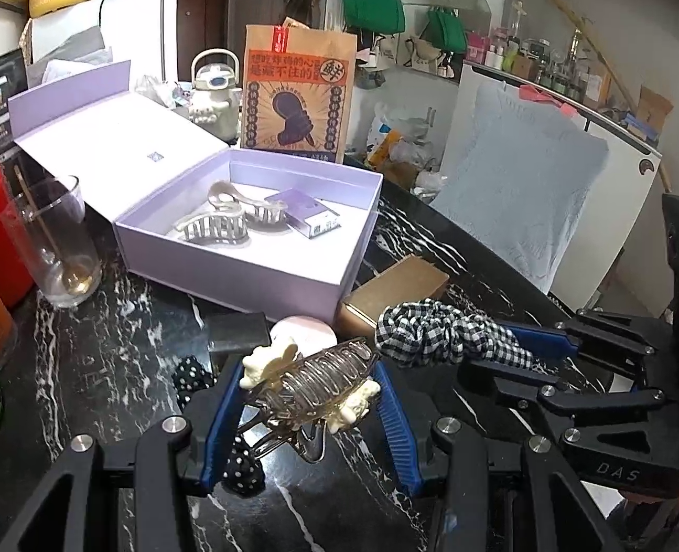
The image puts the open lilac box at pixel [252, 271] at a depth of 23.6 centimeters.
The range from the camera to the surface at [220, 32] is 284.4 centimeters.
The camera is separated from the surface at [495, 54] by 129.5 centimeters.
The camera depth at the surface at [130, 158] is 30.0 centimeters.
Looking at the gold box at pixel [396, 289] and the small purple carton at pixel [310, 219], what sits nearer the lens is the gold box.
